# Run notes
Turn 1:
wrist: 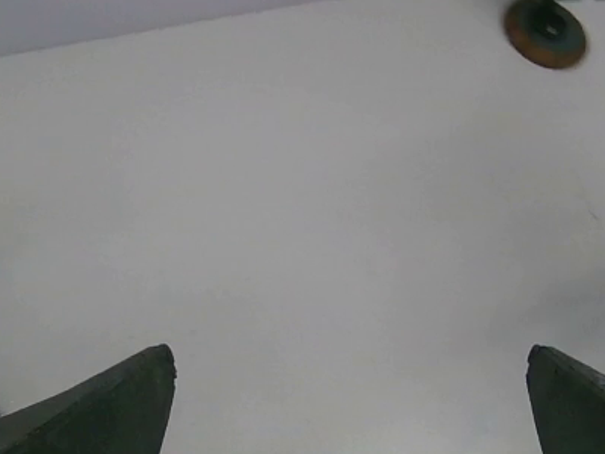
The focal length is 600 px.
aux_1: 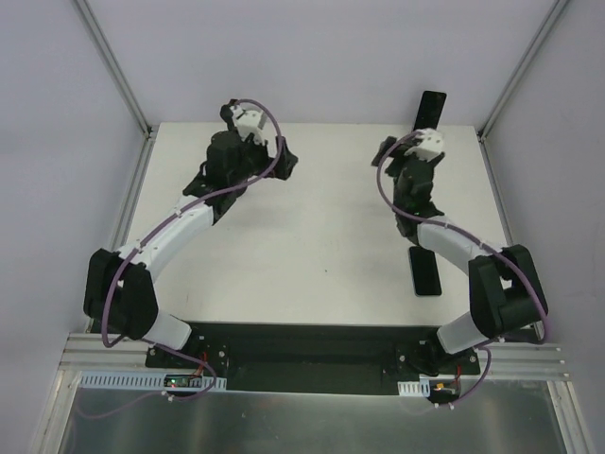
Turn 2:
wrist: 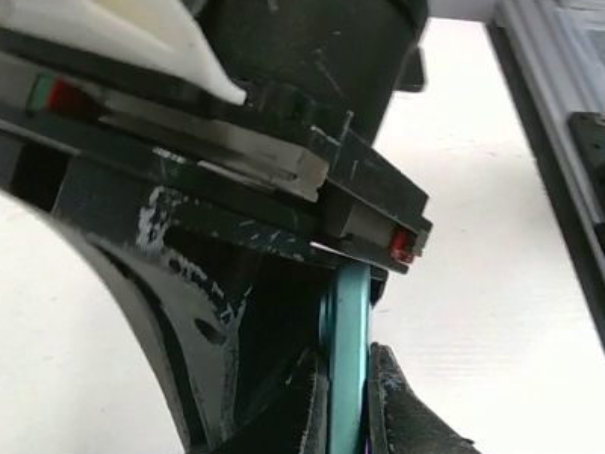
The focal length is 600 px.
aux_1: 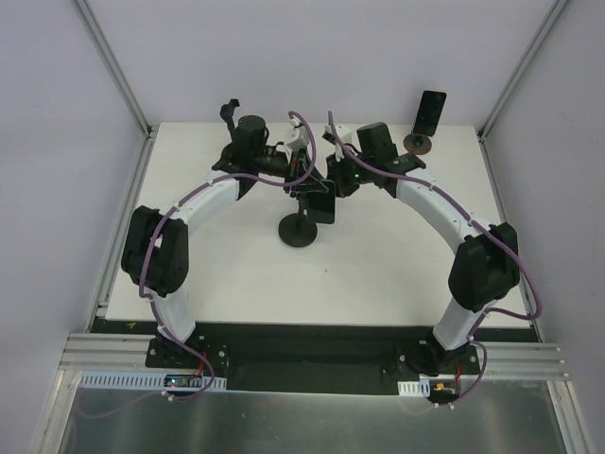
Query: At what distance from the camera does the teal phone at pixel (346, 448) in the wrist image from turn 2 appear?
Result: The teal phone at pixel (346, 448) in the wrist image from turn 2 has a depth from the camera of 0.108m.
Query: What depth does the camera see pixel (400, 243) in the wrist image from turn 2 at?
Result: In camera coordinates, pixel (400, 243) in the wrist image from turn 2 has a depth of 0.161m.
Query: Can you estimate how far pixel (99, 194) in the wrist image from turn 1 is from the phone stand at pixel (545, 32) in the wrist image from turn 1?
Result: The distance separating the phone stand at pixel (545, 32) in the wrist image from turn 1 and pixel (99, 194) in the wrist image from turn 1 is roughly 0.442m.
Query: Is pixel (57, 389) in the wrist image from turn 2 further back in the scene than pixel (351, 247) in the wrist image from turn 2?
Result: Yes
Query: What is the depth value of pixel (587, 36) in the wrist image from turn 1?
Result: The image puts pixel (587, 36) in the wrist image from turn 1 at a depth of 0.594m.
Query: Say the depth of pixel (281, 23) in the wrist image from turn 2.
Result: Looking through the camera, pixel (281, 23) in the wrist image from turn 2 is about 0.127m away.
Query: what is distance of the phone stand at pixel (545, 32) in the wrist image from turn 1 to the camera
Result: From the lens, the phone stand at pixel (545, 32) in the wrist image from turn 1 is about 0.583m away.
